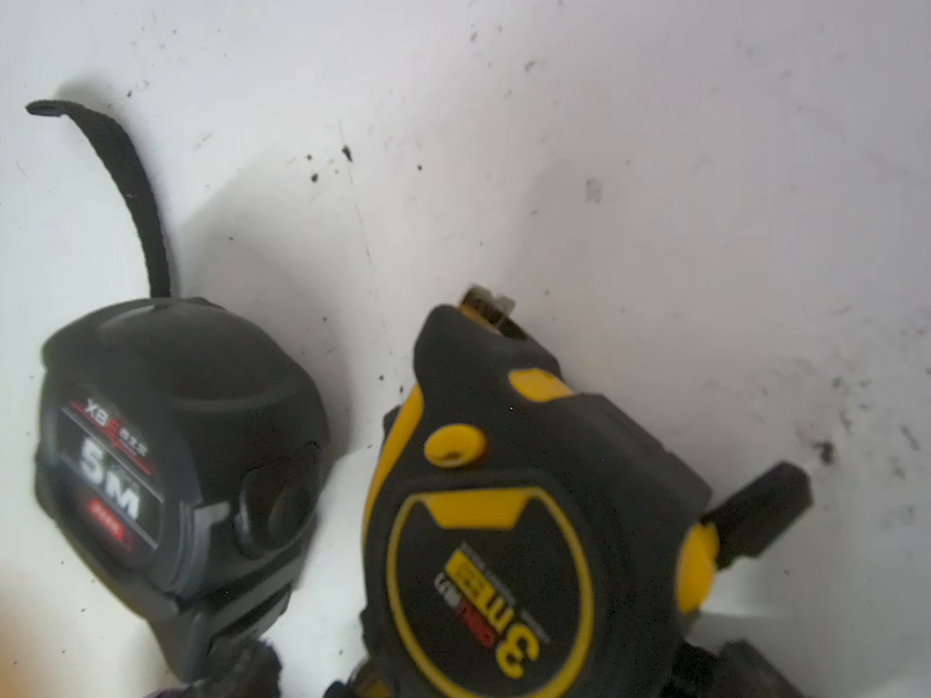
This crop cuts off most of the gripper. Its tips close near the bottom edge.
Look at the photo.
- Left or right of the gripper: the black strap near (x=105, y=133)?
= left
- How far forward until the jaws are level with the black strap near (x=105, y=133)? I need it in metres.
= 0.112
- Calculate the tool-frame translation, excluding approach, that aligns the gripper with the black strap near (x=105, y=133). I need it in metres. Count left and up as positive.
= [0.115, 0.070]
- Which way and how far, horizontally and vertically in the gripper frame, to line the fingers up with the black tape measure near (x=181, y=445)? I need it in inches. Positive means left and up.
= [2.4, 1.0]
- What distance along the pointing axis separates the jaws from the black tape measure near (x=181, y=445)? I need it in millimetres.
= 28
